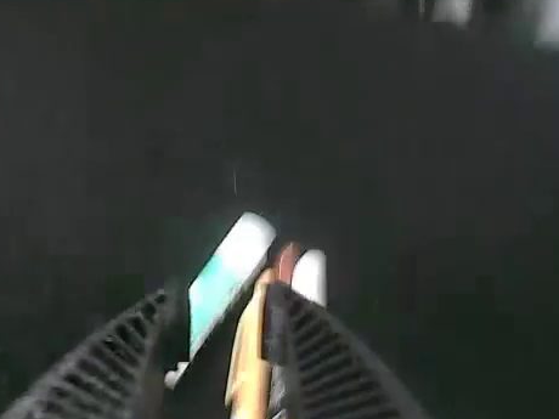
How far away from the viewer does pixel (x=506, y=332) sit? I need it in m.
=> 0.276 meters.
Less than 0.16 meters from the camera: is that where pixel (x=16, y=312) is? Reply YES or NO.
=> NO
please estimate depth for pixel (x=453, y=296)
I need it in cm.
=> 27.8 centimeters.
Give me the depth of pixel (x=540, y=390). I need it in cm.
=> Roughly 26.4 centimeters.
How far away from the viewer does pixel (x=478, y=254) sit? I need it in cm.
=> Looks like 29.0 centimeters.
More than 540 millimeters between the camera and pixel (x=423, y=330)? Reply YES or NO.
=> NO
